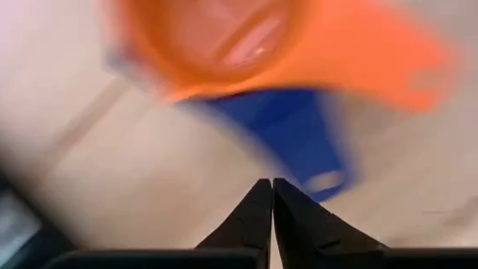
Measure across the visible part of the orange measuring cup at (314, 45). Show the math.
True size ~ 18.4 cm
Edges: (124, 37), (452, 52)
Apparent size = sqrt((452 - 124)**2 + (52 - 37)**2) = 328 px
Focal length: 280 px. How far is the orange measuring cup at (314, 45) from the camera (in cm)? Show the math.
Distance from the camera = focal length * true size / apparent size = 280 * 18.4 / 328 = 15.7 cm
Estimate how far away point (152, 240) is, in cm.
19.1
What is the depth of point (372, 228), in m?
0.172
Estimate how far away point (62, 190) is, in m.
0.189
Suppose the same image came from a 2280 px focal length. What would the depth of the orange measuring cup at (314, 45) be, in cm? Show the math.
Distance from the camera = focal length * true size / apparent size = 2280 * 18.4 / 328 = 127.9 cm
